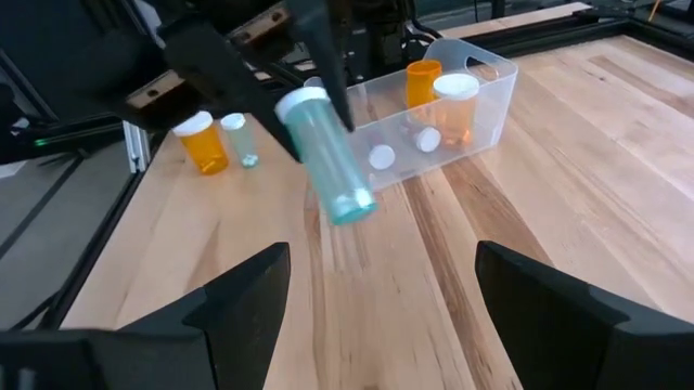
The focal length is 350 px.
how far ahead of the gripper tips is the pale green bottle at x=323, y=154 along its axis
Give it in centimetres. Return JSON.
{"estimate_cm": 6.6}
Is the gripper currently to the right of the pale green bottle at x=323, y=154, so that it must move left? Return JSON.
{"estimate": true}
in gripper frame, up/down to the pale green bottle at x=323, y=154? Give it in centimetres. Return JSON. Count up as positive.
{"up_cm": 1.6}
